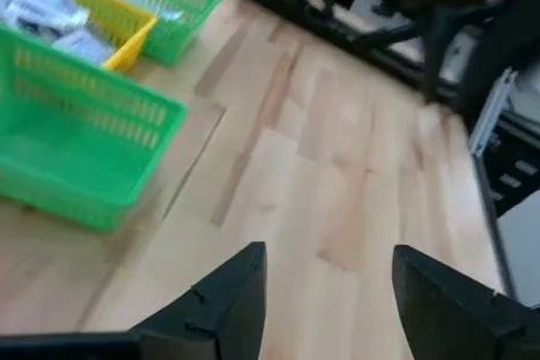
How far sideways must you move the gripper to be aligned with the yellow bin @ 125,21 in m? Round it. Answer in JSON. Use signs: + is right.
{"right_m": -0.18}
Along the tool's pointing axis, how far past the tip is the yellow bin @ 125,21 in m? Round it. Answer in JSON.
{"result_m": 0.31}
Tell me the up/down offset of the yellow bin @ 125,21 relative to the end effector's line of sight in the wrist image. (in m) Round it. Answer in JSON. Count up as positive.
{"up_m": 0.09}
